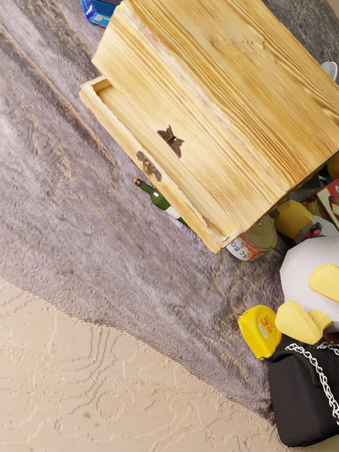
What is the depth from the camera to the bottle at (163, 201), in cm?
75.2
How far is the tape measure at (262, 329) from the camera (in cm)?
77.1
